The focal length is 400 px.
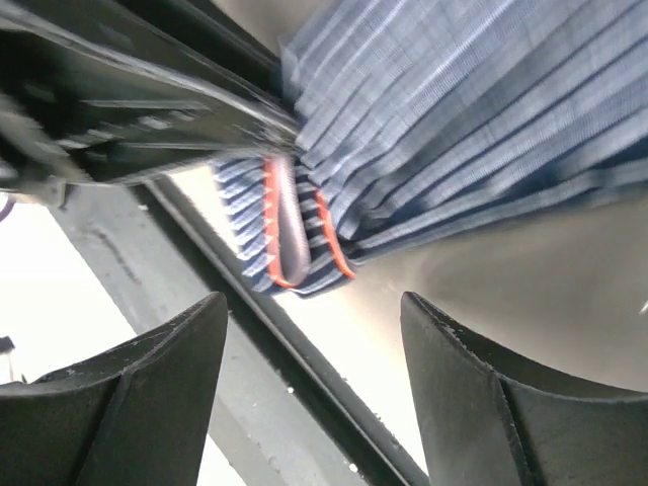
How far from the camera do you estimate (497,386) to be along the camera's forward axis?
70 mm

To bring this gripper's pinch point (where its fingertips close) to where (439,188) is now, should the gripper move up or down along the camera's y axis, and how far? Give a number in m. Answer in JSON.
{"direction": "up", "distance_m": 0.038}

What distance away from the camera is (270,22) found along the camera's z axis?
156mm

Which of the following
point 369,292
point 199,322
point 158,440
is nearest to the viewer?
point 158,440

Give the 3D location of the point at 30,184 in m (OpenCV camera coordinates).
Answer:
(-0.096, -0.020, 0.128)

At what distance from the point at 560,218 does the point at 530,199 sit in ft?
0.040

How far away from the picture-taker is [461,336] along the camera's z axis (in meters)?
0.100

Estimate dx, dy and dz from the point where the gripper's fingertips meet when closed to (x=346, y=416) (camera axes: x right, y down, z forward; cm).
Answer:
(1.6, 7.3, 6.8)

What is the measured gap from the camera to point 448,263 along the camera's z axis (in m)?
0.144

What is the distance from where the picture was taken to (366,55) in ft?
0.371

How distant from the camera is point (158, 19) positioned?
0.114 m

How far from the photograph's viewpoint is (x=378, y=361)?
0.180 m

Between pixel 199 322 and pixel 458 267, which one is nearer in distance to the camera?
pixel 199 322

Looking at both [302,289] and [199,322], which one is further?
[302,289]

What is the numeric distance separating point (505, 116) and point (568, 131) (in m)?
0.015

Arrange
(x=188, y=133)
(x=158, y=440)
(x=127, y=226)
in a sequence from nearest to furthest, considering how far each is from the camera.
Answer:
(x=158, y=440), (x=188, y=133), (x=127, y=226)

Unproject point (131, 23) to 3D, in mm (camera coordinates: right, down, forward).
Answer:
(-50, -58, 102)

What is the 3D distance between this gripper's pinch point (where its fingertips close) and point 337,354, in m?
0.058

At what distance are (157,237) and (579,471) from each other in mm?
255

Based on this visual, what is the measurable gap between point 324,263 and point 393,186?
3.8 centimetres

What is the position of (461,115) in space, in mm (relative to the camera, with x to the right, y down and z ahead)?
(37, -35, 107)

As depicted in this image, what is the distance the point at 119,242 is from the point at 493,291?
0.258 metres

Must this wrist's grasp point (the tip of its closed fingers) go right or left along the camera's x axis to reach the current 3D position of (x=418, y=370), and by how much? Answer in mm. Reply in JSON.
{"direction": "right", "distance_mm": 33}

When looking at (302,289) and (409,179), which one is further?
(302,289)

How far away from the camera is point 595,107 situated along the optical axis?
0.094 m

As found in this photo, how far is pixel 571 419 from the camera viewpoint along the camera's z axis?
0.049 metres

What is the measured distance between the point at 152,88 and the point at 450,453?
12.8cm
